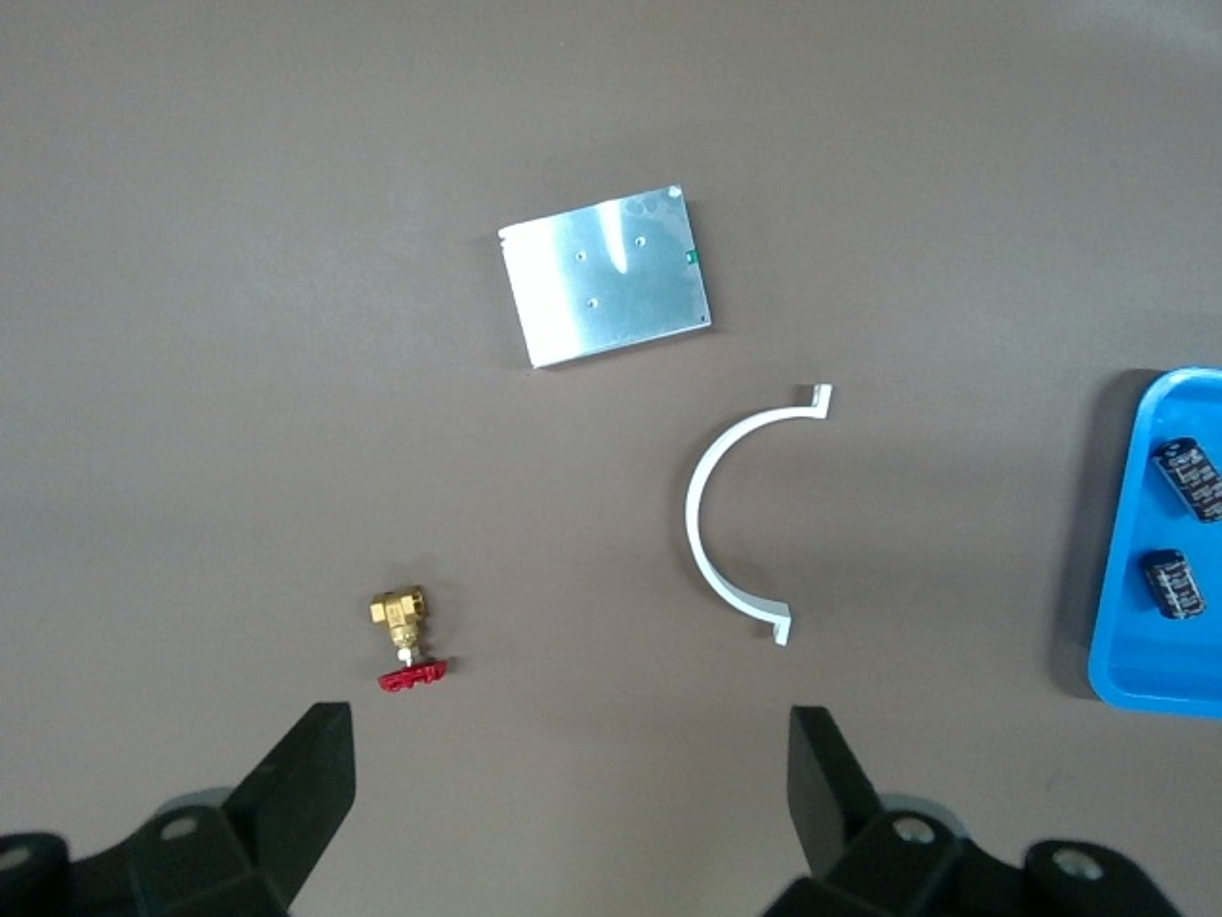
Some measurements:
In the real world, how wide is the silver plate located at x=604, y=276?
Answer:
130 mm
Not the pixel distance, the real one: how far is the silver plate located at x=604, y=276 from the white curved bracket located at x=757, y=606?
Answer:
271 mm
